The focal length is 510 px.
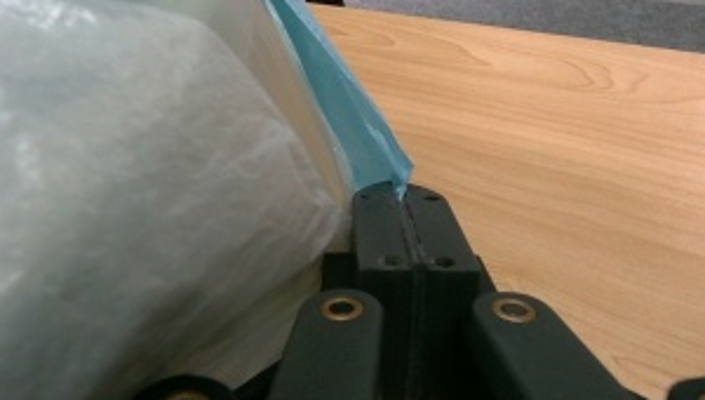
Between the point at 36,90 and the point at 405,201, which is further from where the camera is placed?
the point at 405,201

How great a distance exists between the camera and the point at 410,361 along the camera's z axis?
81 millimetres

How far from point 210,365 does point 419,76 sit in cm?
32.2

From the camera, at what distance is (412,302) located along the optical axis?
80mm

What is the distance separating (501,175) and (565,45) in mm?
128

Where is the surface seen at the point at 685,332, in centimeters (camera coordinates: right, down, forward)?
(13.6, 5.4, 20.8)

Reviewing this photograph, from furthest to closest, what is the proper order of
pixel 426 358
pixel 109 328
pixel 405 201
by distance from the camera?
pixel 405 201, pixel 426 358, pixel 109 328

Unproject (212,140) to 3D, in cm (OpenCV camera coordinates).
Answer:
(-2.0, -0.8, 7.2)

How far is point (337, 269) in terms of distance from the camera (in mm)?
91

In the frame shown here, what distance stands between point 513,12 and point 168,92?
166.5cm

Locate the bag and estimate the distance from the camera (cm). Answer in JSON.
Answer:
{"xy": [372, 147], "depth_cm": 12.2}

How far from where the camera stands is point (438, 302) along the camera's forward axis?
7.8cm

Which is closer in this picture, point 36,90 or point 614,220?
point 36,90

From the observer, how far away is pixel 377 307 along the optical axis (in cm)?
7.0

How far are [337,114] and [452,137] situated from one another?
0.21 meters

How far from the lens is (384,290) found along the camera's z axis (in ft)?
0.26

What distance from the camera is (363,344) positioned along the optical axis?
2.45 inches

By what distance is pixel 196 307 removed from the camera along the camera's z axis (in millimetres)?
69
